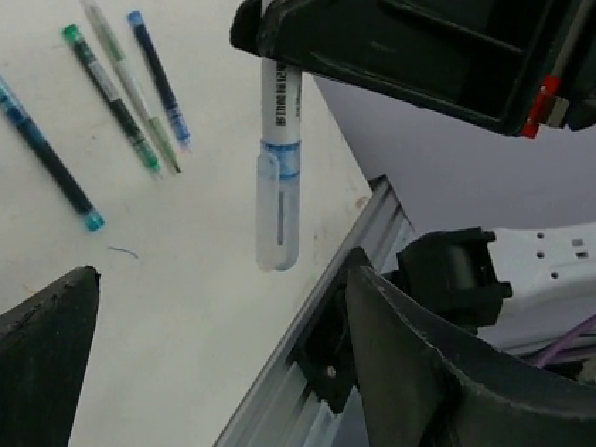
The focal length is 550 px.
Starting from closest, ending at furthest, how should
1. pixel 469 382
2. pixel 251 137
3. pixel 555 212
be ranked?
1. pixel 469 382
2. pixel 251 137
3. pixel 555 212

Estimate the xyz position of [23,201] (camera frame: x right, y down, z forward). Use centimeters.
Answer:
(-15.1, -1.2, 29.3)

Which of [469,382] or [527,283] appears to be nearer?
[469,382]

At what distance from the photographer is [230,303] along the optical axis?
41.8cm

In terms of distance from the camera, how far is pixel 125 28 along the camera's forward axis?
0.416 m

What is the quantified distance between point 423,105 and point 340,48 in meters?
0.034

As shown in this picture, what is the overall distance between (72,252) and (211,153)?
0.582ft

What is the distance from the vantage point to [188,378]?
14.10 inches

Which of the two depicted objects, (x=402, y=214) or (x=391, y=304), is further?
(x=402, y=214)

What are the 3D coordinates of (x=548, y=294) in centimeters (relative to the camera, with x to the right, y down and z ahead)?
(19.4, 5.5, 44.6)

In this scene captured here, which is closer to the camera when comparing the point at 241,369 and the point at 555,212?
the point at 241,369

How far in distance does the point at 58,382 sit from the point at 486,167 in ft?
2.322

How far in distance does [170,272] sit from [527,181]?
535 mm

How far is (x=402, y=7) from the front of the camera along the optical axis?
14.9 centimetres

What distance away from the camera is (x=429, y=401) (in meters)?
0.089

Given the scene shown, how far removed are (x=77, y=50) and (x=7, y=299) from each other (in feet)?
0.595

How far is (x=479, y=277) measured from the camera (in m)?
0.457

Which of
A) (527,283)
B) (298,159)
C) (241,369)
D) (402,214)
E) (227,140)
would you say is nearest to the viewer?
(298,159)

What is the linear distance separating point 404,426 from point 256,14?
10.8 cm

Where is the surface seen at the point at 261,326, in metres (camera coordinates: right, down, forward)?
(-0.030, 0.081, 0.443)

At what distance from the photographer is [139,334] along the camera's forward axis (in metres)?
0.335

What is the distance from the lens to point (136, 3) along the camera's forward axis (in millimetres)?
440

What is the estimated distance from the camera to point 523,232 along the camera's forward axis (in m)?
0.464
